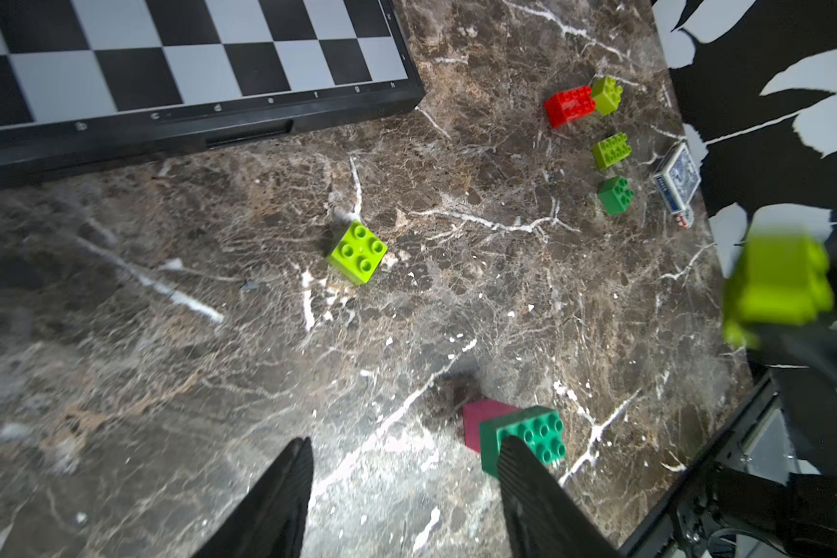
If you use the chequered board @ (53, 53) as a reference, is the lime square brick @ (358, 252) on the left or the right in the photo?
right
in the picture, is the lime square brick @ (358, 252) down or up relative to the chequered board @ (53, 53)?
down
